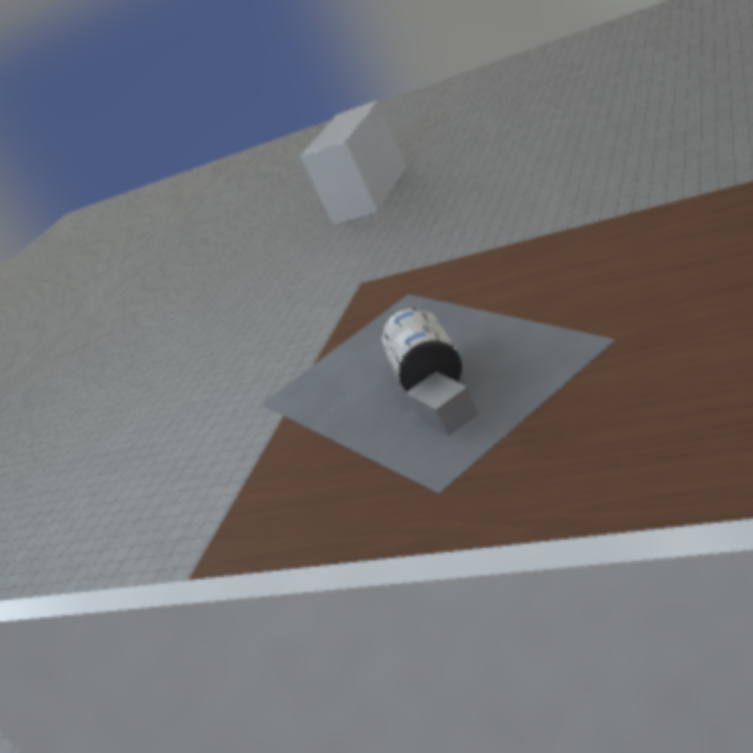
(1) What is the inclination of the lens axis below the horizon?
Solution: 27°.
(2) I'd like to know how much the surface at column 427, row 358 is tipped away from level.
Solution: 89°.
